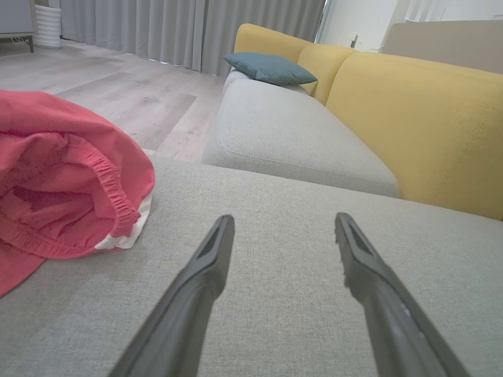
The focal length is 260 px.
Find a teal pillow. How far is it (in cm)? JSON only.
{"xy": [268, 68], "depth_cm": 157.8}
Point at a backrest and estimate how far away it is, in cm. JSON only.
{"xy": [458, 124], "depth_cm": 64.7}
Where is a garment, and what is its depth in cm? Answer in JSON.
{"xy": [51, 173], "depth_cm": 20.7}
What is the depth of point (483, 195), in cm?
69.1
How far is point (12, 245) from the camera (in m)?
0.20
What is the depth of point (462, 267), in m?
0.36
